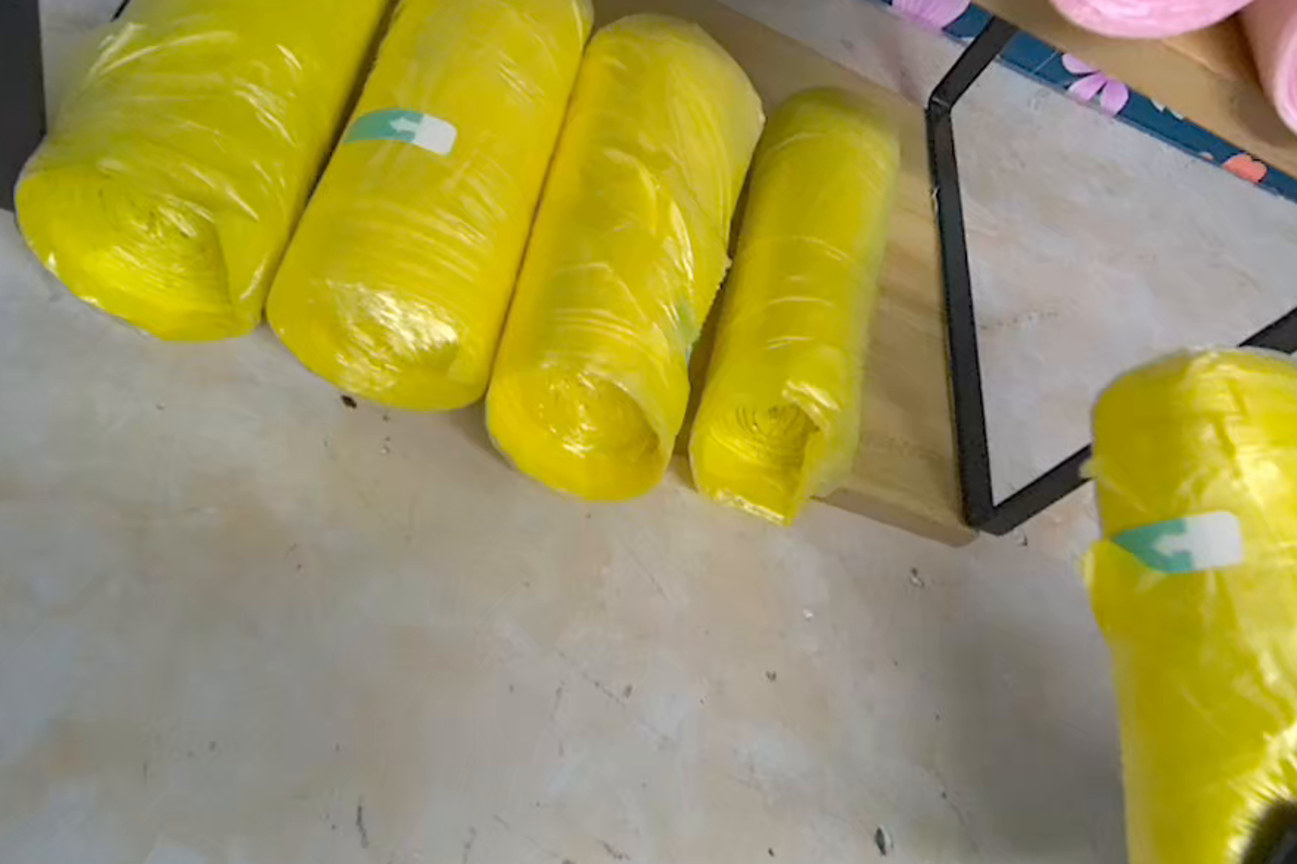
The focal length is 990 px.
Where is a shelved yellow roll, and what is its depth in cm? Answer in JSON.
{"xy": [621, 274], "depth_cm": 24.9}
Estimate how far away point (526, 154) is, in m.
0.27
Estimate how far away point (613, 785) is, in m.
0.25
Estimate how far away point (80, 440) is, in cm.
23.2
